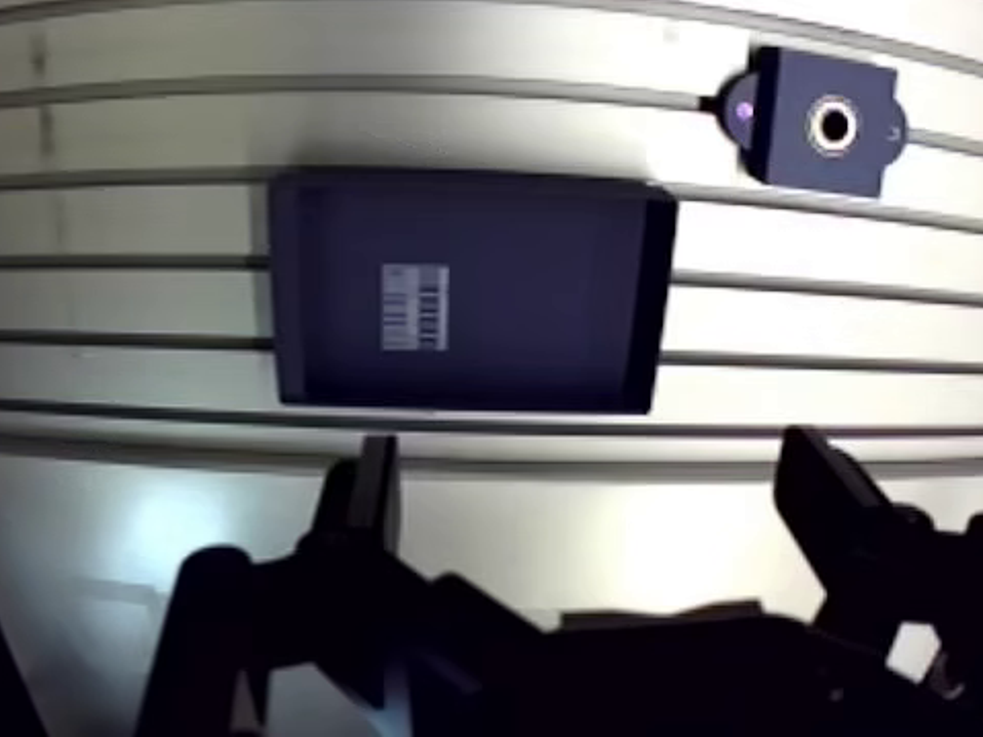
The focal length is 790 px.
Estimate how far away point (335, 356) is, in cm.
44.7
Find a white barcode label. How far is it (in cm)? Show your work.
Pixel: (413, 282)
Edge pixels: (415, 265), (415, 350)
Apparent span = 350 - 265 = 85 px
Real span: about 4.8 cm
Distance from the camera = focal length * real span / apparent span = 790 * 4.8 / 85 = 44.6 cm
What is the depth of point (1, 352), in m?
0.451
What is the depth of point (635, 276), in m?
0.428
